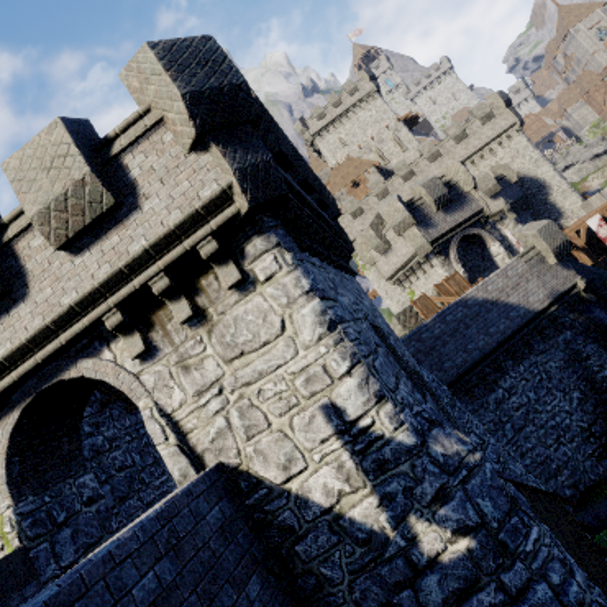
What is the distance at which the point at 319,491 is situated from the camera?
8.28m

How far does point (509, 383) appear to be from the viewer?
24.7 meters

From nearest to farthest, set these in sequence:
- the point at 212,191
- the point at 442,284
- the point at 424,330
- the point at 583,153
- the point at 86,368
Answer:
the point at 212,191, the point at 86,368, the point at 424,330, the point at 442,284, the point at 583,153

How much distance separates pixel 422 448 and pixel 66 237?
6.42m

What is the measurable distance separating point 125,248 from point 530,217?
44.2 metres

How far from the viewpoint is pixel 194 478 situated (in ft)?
26.2

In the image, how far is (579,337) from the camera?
85.2 ft

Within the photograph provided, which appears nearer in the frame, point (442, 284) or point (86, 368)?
point (86, 368)

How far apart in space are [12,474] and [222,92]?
7519 mm

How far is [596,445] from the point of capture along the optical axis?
2480cm

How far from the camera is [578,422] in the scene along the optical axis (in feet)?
81.8

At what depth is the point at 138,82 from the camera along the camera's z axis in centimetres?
840

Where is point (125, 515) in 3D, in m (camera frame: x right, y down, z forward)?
(-4.58, 5.25, 14.13)

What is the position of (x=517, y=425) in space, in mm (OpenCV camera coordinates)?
(9143, 4990, 24201)

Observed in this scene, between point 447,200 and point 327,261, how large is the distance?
2133cm

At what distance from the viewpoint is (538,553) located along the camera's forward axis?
7.91 m

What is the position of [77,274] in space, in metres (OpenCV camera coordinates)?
(-3.78, -0.53, 8.61)

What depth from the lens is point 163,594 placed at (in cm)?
584

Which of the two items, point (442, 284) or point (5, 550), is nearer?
point (5, 550)

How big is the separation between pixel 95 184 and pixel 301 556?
6454mm

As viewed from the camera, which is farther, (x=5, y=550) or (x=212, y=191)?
(x=5, y=550)

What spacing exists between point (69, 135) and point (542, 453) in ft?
75.3

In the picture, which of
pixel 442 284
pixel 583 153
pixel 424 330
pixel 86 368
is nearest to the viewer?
pixel 86 368
